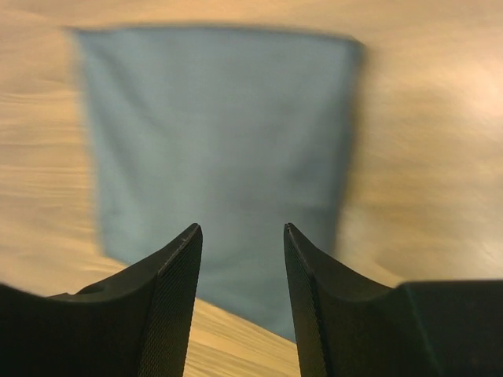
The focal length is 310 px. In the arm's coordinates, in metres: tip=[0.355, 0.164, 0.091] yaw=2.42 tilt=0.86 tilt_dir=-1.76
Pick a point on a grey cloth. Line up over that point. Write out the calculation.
Grey cloth: pixel (218, 126)
Where the gripper would land: (299, 203)
Offset right in the picture ≈ -0.065 m
Offset up in the picture ≈ 0.054 m
Picture right, in the arm's axes = (cos(yaw), sin(yaw)) = (cos(2.42), sin(2.42)) = (-0.751, 0.661)
Picture up, in the arm's axes = (-sin(yaw), cos(yaw)) = (-0.661, -0.751)
Move = offset right × picture right + offset up × picture up = -0.065 × (-0.751, 0.661) + 0.054 × (-0.661, -0.751) = (0.013, -0.084) m
New position = tip + move = (0.355, 0.164) + (0.013, -0.084) = (0.368, 0.080) m
Length of the move = √(0.013² + (-0.084)²) = 0.085 m
Lined up before moving (within 0.02 m)? 0.085 ≥ 0.02, so no
